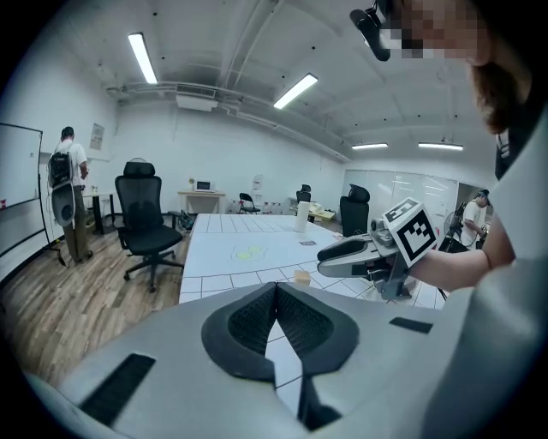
What is the true 3D distance from the surface at <315, 151> to the surface at <282, 285>? Report lengths in meters. Roughly is fine. Reply in plain English.
Answer:
Measured point to point, the surface at <315, 151> and the surface at <282, 285> are 5.5 m apart.
Depth difference? the surface at <196, 172> vs. the surface at <340, 291>. Report lengths in meters. Roughly is fine. Reply in plain English.
Answer:
The depth gap between the surface at <340, 291> and the farther surface at <196, 172> is 2.8 m.
Tell me if the surface at <179, 283> is farther away than the surface at <213, 165>.
Answer:
no
Can you tell how far the surface at <282, 285> is from the camera? Report lengths in meters. Roughly is fine. Reply in plain English.
Answer:
The range from the camera to the surface at <282, 285> is 0.1 m.
Work out whether the surface at <315, 151> or the surface at <184, 196> is the more distant one. Reply in plain English.
Answer:
In terms of distance to the camera, between the surface at <315, 151> and the surface at <184, 196> the larger belongs to the surface at <315, 151>.
Q: distance between the surface at <213, 165> and the surface at <179, 283>? Report lengths in meters. Roughly is fine. Reply in plain English.
Answer:
The segment joining the surface at <213, 165> and the surface at <179, 283> has a length of 3.1 m.
